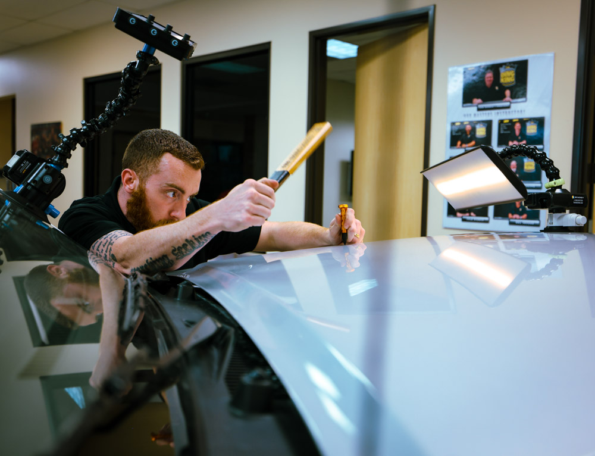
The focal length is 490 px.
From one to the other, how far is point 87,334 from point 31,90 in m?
6.68

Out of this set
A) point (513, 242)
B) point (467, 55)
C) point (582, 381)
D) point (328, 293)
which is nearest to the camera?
point (582, 381)

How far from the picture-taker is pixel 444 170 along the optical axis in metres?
1.02

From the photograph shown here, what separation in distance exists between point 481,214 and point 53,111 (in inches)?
199

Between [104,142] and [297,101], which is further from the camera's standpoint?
[104,142]

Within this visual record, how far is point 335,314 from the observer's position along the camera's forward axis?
1.27ft

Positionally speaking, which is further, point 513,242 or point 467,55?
point 467,55

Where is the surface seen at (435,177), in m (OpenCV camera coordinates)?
(0.30, -0.11, 1.07)

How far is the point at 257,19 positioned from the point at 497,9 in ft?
6.13

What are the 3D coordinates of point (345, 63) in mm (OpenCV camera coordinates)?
(581, -1987, 5891)

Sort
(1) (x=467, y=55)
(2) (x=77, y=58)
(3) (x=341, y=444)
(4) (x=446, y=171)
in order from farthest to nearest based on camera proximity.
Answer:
(2) (x=77, y=58) > (1) (x=467, y=55) > (4) (x=446, y=171) > (3) (x=341, y=444)

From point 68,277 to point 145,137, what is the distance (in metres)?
1.00

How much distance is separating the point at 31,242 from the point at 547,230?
1082 millimetres

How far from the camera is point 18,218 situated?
0.62 metres

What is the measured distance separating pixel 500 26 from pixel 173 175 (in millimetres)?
2098

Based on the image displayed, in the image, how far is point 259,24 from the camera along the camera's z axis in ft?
12.3

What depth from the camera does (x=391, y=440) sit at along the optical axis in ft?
0.90

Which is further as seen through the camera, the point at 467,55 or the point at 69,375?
the point at 467,55

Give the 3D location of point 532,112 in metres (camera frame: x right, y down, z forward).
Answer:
(1.21, -0.60, 2.51)

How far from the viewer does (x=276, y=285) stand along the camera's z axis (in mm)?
480

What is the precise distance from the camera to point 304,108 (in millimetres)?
3525

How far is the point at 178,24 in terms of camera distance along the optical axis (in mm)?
4352

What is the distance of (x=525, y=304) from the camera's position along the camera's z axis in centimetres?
43
